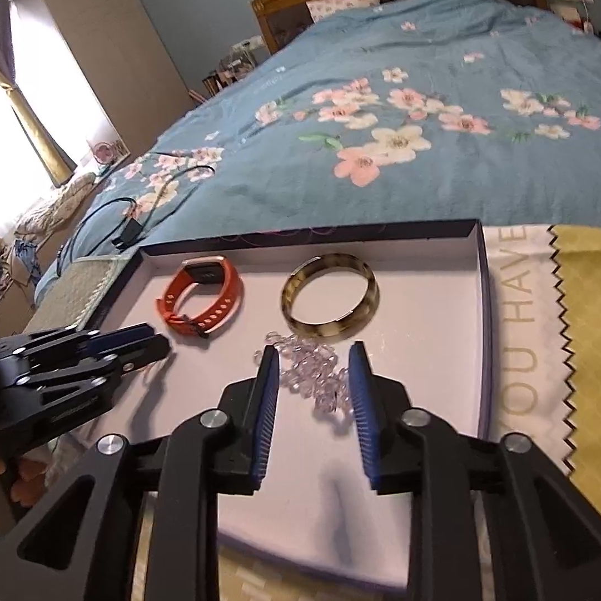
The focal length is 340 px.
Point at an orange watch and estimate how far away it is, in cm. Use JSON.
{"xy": [198, 271], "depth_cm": 25.9}
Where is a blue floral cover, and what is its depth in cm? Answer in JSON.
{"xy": [446, 103], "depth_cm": 55.1}
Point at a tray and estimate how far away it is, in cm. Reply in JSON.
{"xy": [316, 515], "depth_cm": 12.8}
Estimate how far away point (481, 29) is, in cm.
99.4
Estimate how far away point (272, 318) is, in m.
0.222
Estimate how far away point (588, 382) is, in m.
0.118
